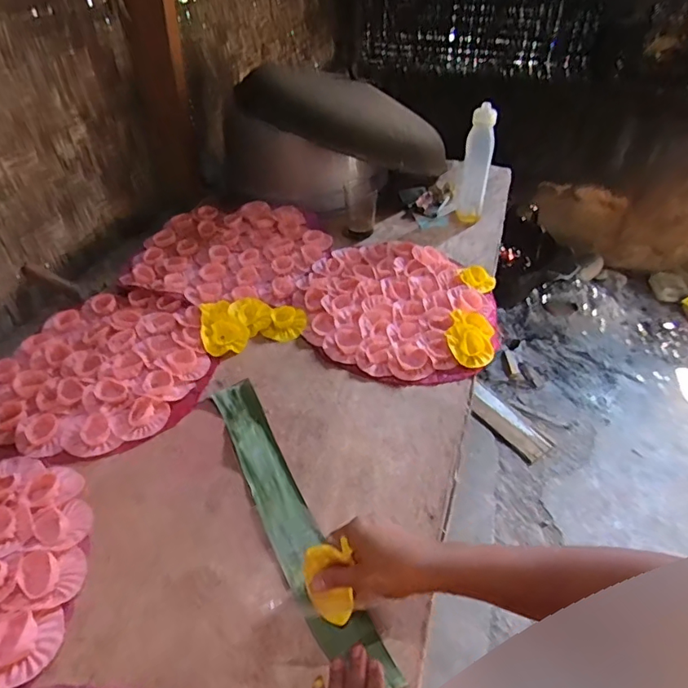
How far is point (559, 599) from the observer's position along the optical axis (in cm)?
42.9

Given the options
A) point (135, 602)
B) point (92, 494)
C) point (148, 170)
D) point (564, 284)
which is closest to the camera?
point (135, 602)

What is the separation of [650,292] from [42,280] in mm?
2492

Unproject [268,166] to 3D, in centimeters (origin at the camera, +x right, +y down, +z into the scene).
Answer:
(-15.5, -36.4, 105.6)

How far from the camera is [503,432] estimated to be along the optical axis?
1.85m

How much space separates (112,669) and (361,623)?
232mm

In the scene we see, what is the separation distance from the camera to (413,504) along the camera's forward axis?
60.1cm

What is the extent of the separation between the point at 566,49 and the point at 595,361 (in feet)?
4.17

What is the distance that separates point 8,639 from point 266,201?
84.9 centimetres

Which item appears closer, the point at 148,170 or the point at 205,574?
the point at 205,574

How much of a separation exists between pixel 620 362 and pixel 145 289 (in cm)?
190.3

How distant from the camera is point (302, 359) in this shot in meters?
0.79

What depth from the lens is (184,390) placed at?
0.72 m

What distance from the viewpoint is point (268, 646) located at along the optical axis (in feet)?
1.61

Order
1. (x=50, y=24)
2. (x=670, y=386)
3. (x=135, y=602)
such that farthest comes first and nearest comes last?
(x=670, y=386) → (x=50, y=24) → (x=135, y=602)

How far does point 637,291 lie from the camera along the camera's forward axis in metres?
2.42

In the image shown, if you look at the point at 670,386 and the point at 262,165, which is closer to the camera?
the point at 262,165

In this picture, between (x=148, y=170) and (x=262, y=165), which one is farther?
(x=148, y=170)

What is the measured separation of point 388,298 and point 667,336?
185.9cm

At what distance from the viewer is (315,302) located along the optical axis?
34.00 inches

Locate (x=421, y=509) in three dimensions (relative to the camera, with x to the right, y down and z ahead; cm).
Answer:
(9.0, 19.2, 59.7)

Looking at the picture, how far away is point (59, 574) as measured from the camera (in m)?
0.53

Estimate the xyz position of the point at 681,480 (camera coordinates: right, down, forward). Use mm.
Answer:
(1114, 451, 1699)
